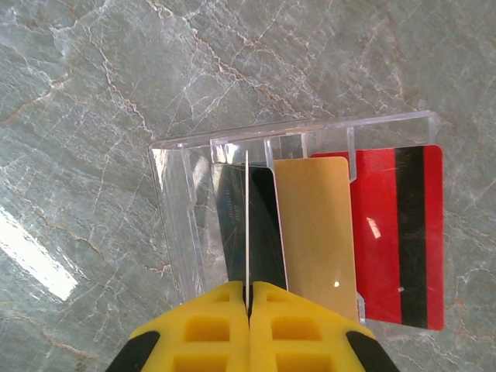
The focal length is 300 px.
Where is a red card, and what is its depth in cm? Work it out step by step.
Pixel: (397, 187)
Edge pixels: (354, 239), (442, 237)
Apparent span = √((442 - 354)² + (239 - 237)²) = 88 px
True span ≈ 3.7 cm
Distance from the camera = focal length × true span / apparent span = 300 × 3.7 / 88 = 12.6 cm
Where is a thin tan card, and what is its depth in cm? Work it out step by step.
Pixel: (312, 185)
Edge pixels: (284, 243), (352, 238)
Apparent span = √((352 - 284)² + (243 - 238)²) = 68 px
True span ≈ 2.9 cm
Distance from the camera = focal length × true span / apparent span = 300 × 2.9 / 68 = 12.8 cm
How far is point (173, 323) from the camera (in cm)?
6.7
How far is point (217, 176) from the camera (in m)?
0.142
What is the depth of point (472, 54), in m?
0.193
